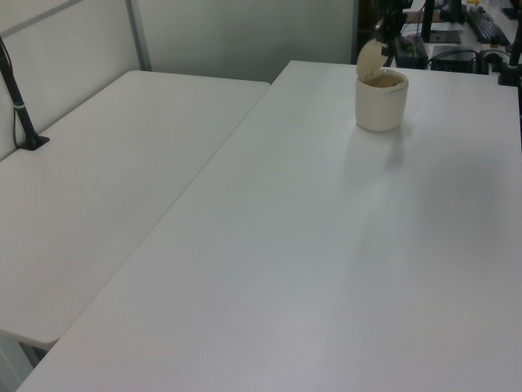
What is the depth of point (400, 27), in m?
1.246
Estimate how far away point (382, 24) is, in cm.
119.0
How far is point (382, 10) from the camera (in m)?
1.179
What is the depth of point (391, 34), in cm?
122.1
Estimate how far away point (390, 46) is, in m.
1.250
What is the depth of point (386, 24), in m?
1.193
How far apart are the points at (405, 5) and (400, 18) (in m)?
0.045
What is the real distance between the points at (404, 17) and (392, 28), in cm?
6.1
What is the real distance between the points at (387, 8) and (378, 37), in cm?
7.2
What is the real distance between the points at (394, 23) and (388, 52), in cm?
8.4
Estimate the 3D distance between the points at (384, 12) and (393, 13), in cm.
2.9
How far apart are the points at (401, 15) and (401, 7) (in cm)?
4.5
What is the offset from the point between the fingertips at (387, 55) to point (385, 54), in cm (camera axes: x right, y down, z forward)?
-0.7, 0.1, -1.2
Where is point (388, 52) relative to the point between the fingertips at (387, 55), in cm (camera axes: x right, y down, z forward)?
0.0, -0.2, -1.4
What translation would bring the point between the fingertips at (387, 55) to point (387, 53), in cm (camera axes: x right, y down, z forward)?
-0.2, 0.0, -1.5
